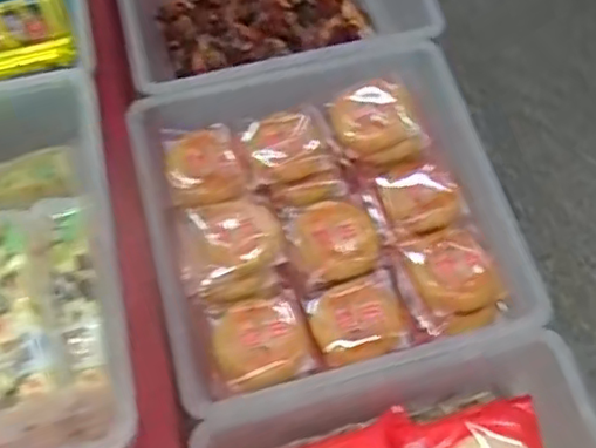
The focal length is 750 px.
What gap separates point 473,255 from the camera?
0.648 m

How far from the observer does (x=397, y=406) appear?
0.628m

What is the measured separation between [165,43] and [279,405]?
466 millimetres

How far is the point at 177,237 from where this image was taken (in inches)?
25.63

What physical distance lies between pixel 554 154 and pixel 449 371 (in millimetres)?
1146

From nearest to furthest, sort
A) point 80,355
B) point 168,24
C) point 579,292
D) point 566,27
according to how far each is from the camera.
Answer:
point 80,355
point 168,24
point 579,292
point 566,27

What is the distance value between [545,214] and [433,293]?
3.322ft

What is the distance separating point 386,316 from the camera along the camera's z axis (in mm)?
635

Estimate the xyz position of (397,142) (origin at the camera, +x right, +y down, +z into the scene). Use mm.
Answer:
(89, -73, 662)

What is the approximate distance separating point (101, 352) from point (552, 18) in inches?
69.50

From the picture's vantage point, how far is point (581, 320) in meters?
1.488

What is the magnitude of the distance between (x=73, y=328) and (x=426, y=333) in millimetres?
294

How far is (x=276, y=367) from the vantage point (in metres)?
0.599

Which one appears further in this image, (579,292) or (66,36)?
(579,292)

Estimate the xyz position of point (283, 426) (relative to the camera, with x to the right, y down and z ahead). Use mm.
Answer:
(-12, 169, 623)

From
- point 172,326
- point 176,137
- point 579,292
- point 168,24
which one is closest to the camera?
point 172,326

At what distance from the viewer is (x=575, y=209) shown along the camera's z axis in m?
1.593

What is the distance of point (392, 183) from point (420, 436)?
9.04 inches

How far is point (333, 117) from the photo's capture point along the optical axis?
708 mm

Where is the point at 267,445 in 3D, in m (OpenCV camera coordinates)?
(-0.025, 0.183, 0.621)

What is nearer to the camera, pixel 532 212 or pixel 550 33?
pixel 532 212

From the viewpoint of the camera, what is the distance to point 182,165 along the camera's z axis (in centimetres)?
68.6
